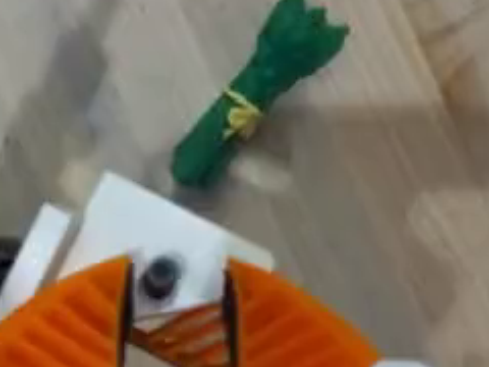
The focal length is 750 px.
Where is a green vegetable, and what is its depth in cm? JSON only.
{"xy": [255, 72], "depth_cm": 33.9}
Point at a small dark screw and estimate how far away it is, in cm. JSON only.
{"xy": [159, 276], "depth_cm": 20.1}
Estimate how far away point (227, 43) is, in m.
0.358
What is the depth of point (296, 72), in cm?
34.3
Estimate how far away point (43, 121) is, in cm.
38.2
